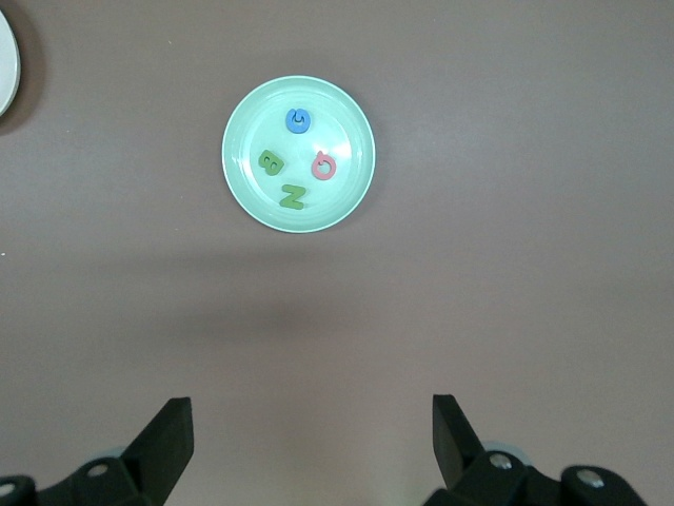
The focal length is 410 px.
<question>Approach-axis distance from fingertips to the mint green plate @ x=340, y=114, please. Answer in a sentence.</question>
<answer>Along where the gripper points, the separation between its tips and the mint green plate @ x=340, y=114 is 39.2 centimeters.</answer>
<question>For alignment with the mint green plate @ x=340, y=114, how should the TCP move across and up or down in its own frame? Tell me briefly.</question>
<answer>You'd move 1.6 centimeters right and 19.8 centimeters up.</answer>
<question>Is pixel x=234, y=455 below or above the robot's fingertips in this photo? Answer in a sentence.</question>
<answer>Pixel x=234, y=455 appears below the robot's fingertips in the photo.</answer>
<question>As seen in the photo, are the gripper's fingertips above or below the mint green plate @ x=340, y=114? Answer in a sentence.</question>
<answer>The gripper's fingertips appear below the mint green plate @ x=340, y=114 in the photo.</answer>
